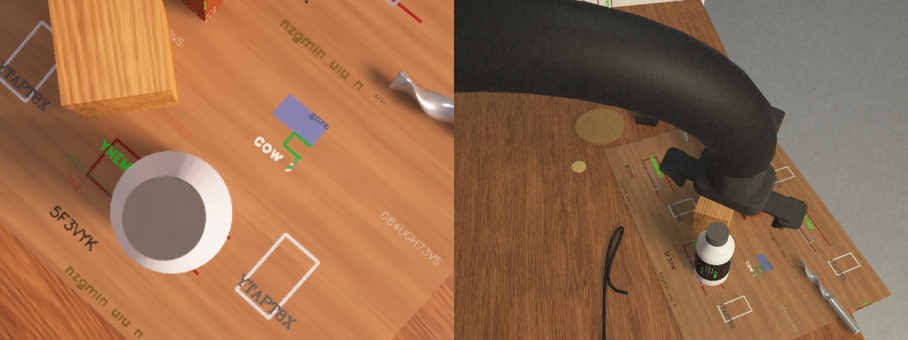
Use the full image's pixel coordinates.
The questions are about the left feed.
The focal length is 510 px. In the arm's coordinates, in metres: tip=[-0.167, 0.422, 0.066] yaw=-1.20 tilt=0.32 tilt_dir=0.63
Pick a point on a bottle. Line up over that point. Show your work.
Bottle: at (170, 211)
Spot straight below the gripper: (189, 251)
Gap right in the image ≈ -0.006 m
Gap up in the image ≈ 0.014 m
Image right, in the arm's axes = (cos(yaw), sin(yaw)) = (cos(-1.20), sin(-1.20)) = (0.362, -0.932)
Image up, in the arm's axes = (-sin(yaw), cos(yaw)) = (0.932, 0.362)
Move = gap right × image right + gap up × image up = -0.006 × (0.362, -0.932) + 0.014 × (0.932, 0.362) = (0.011, 0.011) m
Target = tip + move = (-0.167, 0.422) + (0.011, 0.011) = (-0.156, 0.433) m
Length of the move = √(0.011² + 0.011²) = 0.016 m
Already lined up (within 0.02 m)? 0.016 < 0.02, so yes
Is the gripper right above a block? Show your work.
Block: at (113, 50)
Spot straight below the gripper: (189, 251)
Gap right in the image ≈ -0.035 m
Gap up in the image ≈ 0.087 m
Image right, in the arm's axes = (cos(yaw), sin(yaw)) = (cos(-1.20), sin(-1.20)) = (0.362, -0.932)
Image up, in the arm's axes = (-sin(yaw), cos(yaw)) = (0.932, 0.362)
Move = gap right × image right + gap up × image up = -0.035 × (0.362, -0.932) + 0.087 × (0.932, 0.362) = (0.068, 0.064) m
Target = tip + move = (-0.167, 0.422) + (0.068, 0.064) = (-0.099, 0.486) m
Length of the move = √(0.068² + 0.064²) = 0.093 m
Lined up (within 0.02 m)? 0.093 ≥ 0.02, so no
